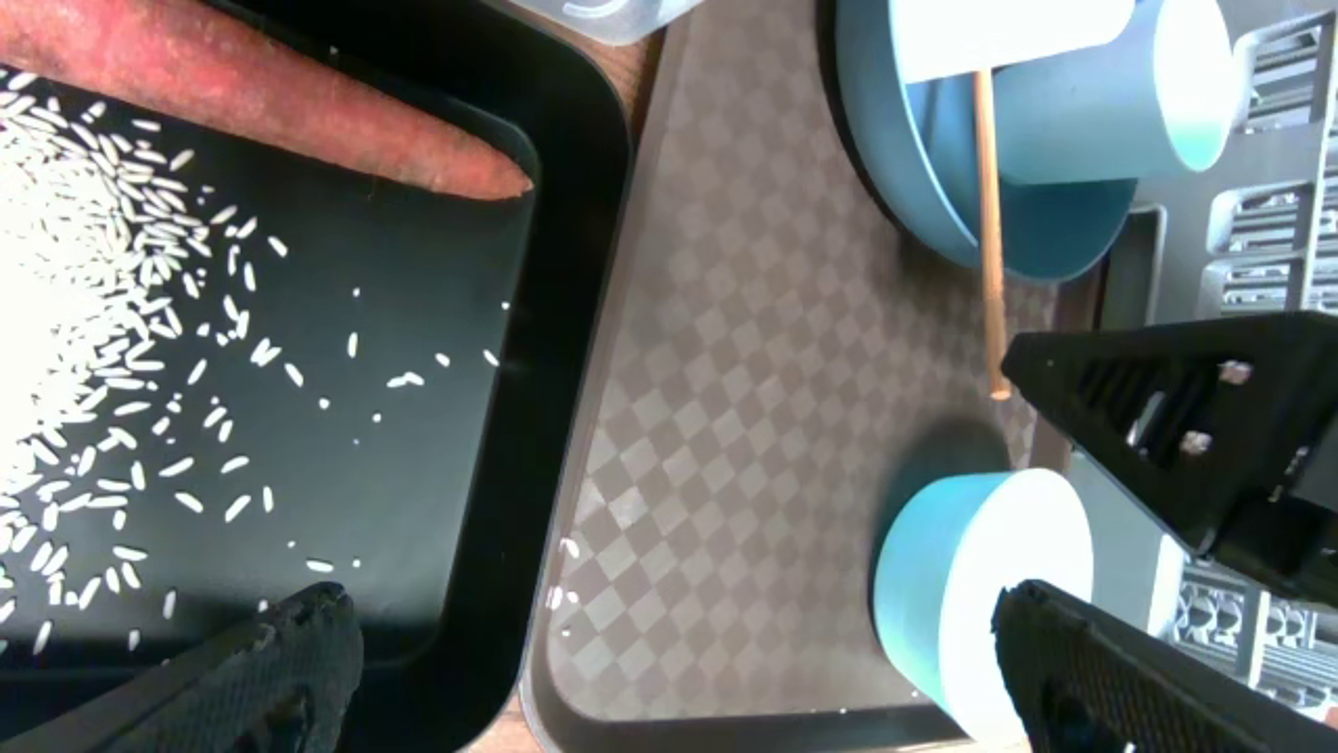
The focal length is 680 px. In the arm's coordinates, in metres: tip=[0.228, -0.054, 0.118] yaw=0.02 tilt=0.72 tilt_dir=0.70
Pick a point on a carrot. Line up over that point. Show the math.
Carrot: pixel (170, 55)
Where the gripper would land: (430, 483)
Offset right in the image ≈ -0.060 m
Offset up in the image ≈ 0.098 m
Image right, in the arm's axes = (cos(yaw), sin(yaw)) = (cos(0.02), sin(0.02)) = (1.000, 0.020)
Image up, in the arm's axes = (-sin(yaw), cos(yaw)) = (-0.020, 1.000)
Move = offset right × image right + offset up × image up = -0.060 × (1.000, 0.020) + 0.098 × (-0.020, 1.000) = (-0.062, 0.097) m
New position = tip + move = (0.228, -0.054) + (-0.062, 0.097) = (0.166, 0.043) m
Distance to move = √((-0.062)² + 0.097²) = 0.115 m
Lined up before moving (within 0.02 m)? 0.115 ≥ 0.02, so no
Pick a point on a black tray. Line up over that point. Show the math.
Black tray: pixel (448, 254)
Where the gripper would land: (430, 483)
Offset right in the image ≈ 0.004 m
Offset up in the image ≈ 0.066 m
Image right, in the arm's axes = (cos(yaw), sin(yaw)) = (cos(0.02), sin(0.02)) = (1.000, 0.020)
Image up, in the arm's axes = (-sin(yaw), cos(yaw)) = (-0.020, 1.000)
Move = offset right × image right + offset up × image up = 0.004 × (1.000, 0.020) + 0.066 × (-0.020, 1.000) = (0.003, 0.066) m
New position = tip + move = (0.228, -0.054) + (0.003, 0.066) = (0.231, 0.012) m
Distance to move = √(0.003² + 0.066²) = 0.066 m
Lined up before moving (within 0.02 m)? 0.066 ≥ 0.02, so no
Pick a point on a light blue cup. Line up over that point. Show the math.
Light blue cup: pixel (987, 532)
Where the gripper would land: (430, 483)
Offset right in the image ≈ 0.207 m
Offset up in the image ≈ -0.032 m
Image right, in the arm's axes = (cos(yaw), sin(yaw)) = (cos(0.02), sin(0.02)) = (1.000, 0.020)
Image up, in the arm's axes = (-sin(yaw), cos(yaw)) = (-0.020, 1.000)
Move = offset right × image right + offset up × image up = 0.207 × (1.000, 0.020) + (-0.032) × (-0.020, 1.000) = (0.208, -0.028) m
New position = tip + move = (0.228, -0.054) + (0.208, -0.028) = (0.436, -0.082) m
Distance to move = √(0.208² + (-0.028)²) = 0.210 m
Lined up before moving (within 0.02 m)? 0.210 ≥ 0.02, so no
